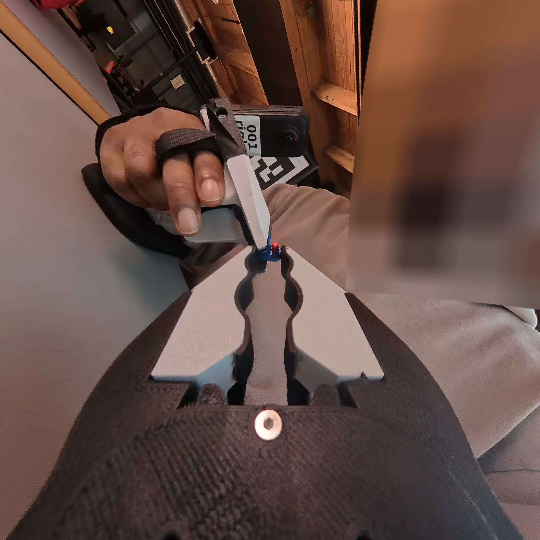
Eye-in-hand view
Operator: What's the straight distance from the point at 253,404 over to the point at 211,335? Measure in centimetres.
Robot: 17.5
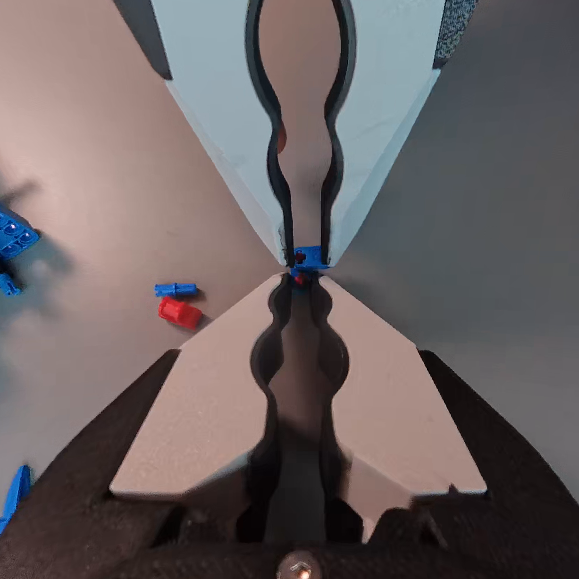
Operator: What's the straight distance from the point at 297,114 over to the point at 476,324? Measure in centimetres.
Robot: 12.1
